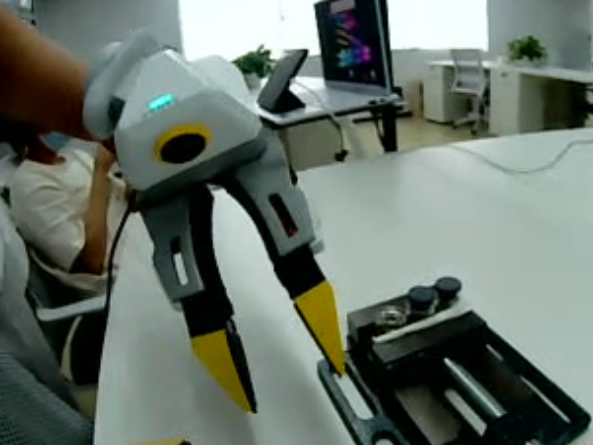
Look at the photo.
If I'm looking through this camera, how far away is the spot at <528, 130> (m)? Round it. about 3.16 m
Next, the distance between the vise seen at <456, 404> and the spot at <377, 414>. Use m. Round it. about 0.05 m
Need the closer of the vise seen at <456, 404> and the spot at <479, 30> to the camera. the vise seen at <456, 404>
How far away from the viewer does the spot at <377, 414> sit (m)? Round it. about 0.24 m
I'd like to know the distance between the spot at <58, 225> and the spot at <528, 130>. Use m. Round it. about 3.52 m
